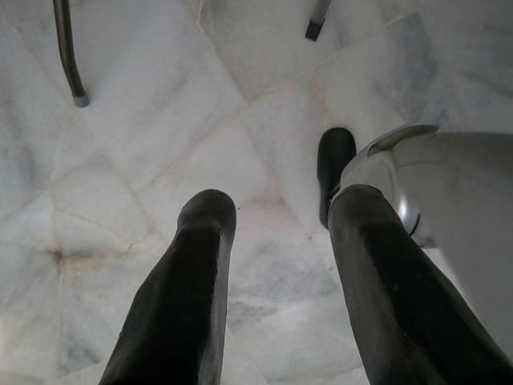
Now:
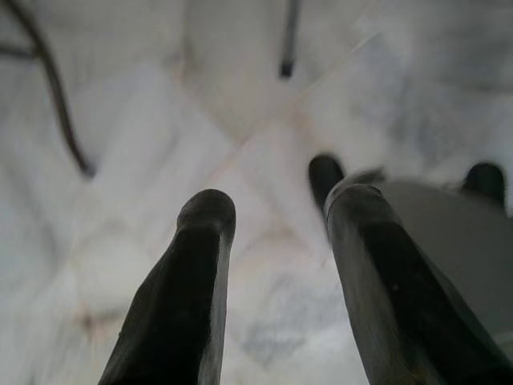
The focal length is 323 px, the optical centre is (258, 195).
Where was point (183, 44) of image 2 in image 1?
out of view
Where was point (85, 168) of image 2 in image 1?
[78, 94]
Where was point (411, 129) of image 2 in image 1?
[426, 119]
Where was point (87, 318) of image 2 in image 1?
[59, 251]
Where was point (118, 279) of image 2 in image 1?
[97, 217]
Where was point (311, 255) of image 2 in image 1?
[300, 227]
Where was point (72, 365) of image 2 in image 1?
[36, 296]
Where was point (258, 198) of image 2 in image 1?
[258, 160]
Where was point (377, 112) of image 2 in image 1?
[397, 95]
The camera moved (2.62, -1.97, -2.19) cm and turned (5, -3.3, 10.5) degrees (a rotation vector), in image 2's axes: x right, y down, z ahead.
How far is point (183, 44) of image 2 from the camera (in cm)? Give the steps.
Match in image 1: out of view, so can't triangulate
Estimated depth ≈ 59.0 cm
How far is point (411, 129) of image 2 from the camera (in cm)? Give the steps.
Match in image 1: (426, 119)
Lens distortion: small
Without the rotation = (426, 119) rotated by (-5, 3.3, -10.5) degrees = (432, 115)
Parallax in x = 432 − 411 = 21 px
Pixels from centre = 432 − 258 = 174 px
Depth = (focal length × move right − pixels from centre × move ahead) / parallax = (323 × 2.62 − 174 × (-2.19)) / 21 = (846.26 − (-381.06)) / 21 = 1227.32 / 21 = 58.4 cm
